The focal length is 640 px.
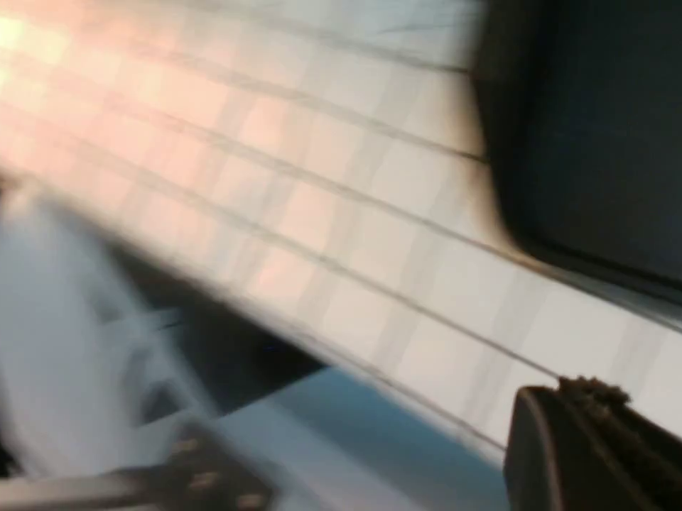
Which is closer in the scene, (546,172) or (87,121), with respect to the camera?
(546,172)

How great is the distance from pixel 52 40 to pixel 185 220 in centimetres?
20.0

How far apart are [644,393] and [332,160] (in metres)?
0.189

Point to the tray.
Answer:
(636, 128)

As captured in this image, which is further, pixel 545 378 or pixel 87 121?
pixel 87 121

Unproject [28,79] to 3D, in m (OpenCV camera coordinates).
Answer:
(-0.234, -0.132, 0.480)

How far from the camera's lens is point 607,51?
0.996 feet

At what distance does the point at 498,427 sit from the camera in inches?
11.48

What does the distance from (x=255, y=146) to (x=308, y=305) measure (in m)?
0.103

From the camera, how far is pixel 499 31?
1.073 feet

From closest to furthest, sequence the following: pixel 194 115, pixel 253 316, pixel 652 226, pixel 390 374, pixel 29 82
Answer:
pixel 652 226, pixel 390 374, pixel 253 316, pixel 194 115, pixel 29 82

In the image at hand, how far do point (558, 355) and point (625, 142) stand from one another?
0.099 meters

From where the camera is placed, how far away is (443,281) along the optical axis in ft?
1.033

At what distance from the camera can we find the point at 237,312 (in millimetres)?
364

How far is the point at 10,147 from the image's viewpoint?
0.471 m

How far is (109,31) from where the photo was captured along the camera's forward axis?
452 mm

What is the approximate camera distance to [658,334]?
0.895 ft

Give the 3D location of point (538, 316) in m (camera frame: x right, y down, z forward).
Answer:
(0.089, 0.028, 0.294)
